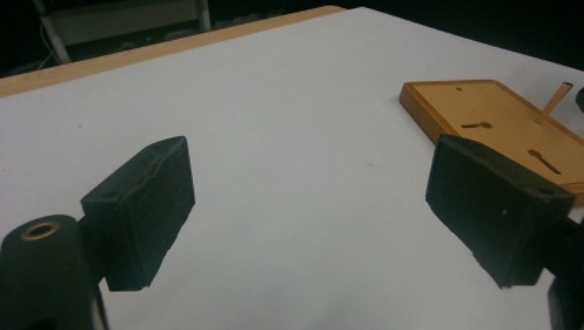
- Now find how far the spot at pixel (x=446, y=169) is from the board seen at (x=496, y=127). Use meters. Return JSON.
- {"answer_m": 0.248}
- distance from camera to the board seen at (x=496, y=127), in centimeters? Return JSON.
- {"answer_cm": 28.3}
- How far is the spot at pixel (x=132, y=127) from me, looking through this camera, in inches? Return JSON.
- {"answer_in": 10.8}
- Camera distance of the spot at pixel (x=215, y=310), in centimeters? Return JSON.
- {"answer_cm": 16.0}
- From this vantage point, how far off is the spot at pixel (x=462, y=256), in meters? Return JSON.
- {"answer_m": 0.195}
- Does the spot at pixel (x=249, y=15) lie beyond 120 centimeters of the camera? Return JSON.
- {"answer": true}
